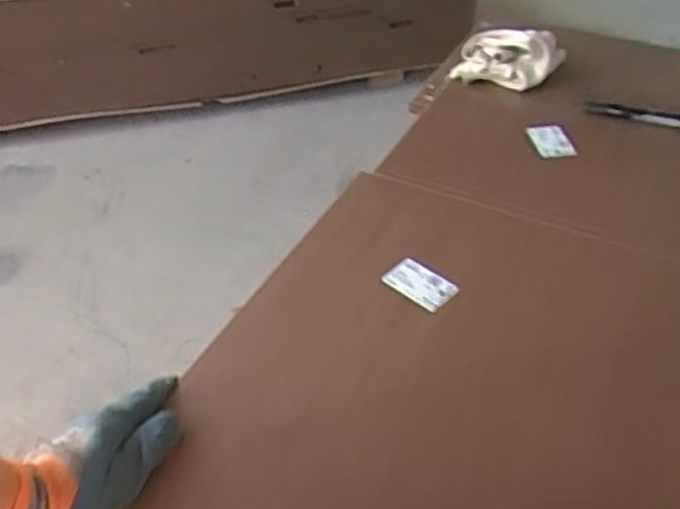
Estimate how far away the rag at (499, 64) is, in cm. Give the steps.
Opposite edges: (460, 50), (565, 60)
True span ~ 14.6 cm
Span in pixels = sqrt((565 - 460)**2 + (60 - 50)**2) = 105 px
Focal length ~ 700 px
Depth = focal length * true span / span in pixels = 700 * 14.6 / 105 = 97.3 cm
